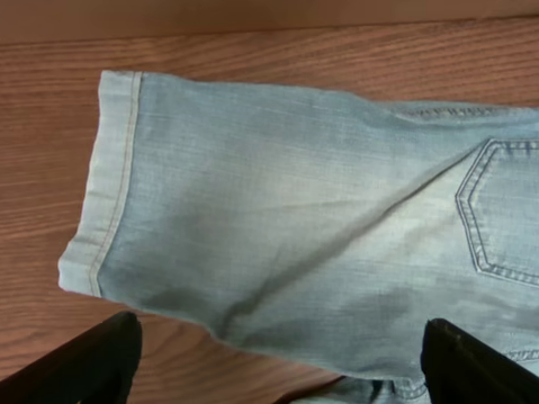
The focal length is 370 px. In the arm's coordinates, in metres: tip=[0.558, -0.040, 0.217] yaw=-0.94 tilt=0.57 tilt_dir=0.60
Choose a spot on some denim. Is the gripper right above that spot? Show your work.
Denim: at (313, 217)
Where the gripper would land: (276, 271)
Offset right in the picture ~ 0.031 m
Offset up in the picture ~ 0.046 m
Picture right, in the arm's axes = (cos(yaw), sin(yaw)) = (cos(-0.94), sin(-0.94)) = (0.590, -0.808)
Picture up, in the arm's axes = (-sin(yaw), cos(yaw)) = (0.808, 0.590)
Move = offset right * picture right + offset up * picture up = 0.031 * (0.590, -0.808) + 0.046 * (0.808, 0.590) = (0.055, 0.002) m
Goal = tip + move = (0.558, -0.040) + (0.055, 0.002) = (0.613, -0.038) m
Length of the move = sqrt(0.055**2 + 0.002**2) = 0.055 m
Lined up (within 0.02 m)? 0.055 >= 0.02, so no
